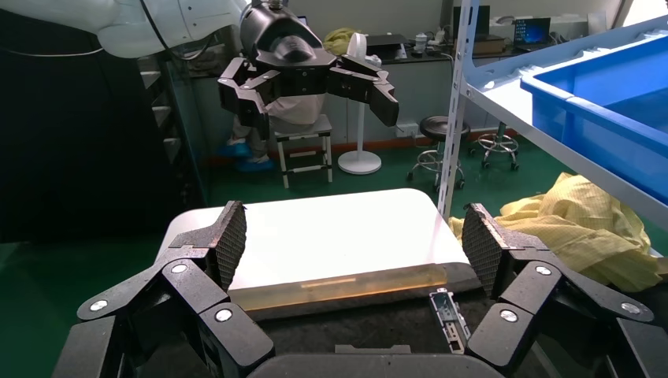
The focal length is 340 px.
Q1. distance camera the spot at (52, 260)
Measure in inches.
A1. 79.0 in.

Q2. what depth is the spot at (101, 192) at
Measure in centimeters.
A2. 191.7 cm.

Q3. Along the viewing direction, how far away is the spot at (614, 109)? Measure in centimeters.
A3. 44.9 cm.

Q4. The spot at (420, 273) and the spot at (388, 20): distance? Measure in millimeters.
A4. 2705 mm.

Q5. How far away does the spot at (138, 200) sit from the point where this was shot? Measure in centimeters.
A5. 198.3 cm.

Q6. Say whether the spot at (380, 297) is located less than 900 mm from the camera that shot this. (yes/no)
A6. Yes.

